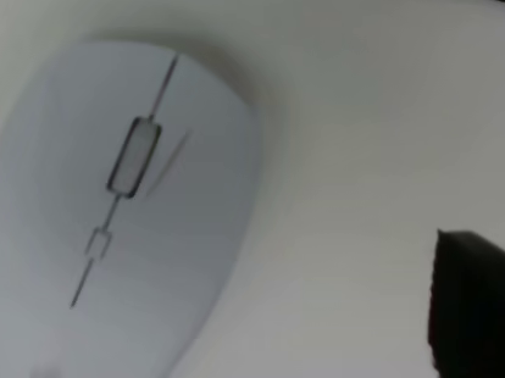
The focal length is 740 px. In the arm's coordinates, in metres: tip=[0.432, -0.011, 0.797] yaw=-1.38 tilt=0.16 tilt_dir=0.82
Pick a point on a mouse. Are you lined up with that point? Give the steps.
Mouse: at (110, 212)
Going straight down, the gripper lands at: (176, 134)
Error right in the image ≈ -0.017 m
Error up in the image ≈ -0.022 m
Image right, in the arm's axes = (cos(yaw), sin(yaw)) = (cos(-1.38), sin(-1.38)) = (0.190, -0.982)
Image up, in the arm's axes = (-sin(yaw), cos(yaw)) = (0.982, 0.190)
Move = error right · image right + error up · image up = -0.017 · (0.190, -0.982) + (-0.022) · (0.982, 0.190) = (-0.025, 0.013) m
New position = tip + move = (0.432, -0.011) + (-0.025, 0.013) = (0.407, 0.002) m
Distance to move = √((-0.025)² + 0.013²) = 0.028 m
Lined up (within 0.02 m)? 0.028 ≥ 0.02, so no
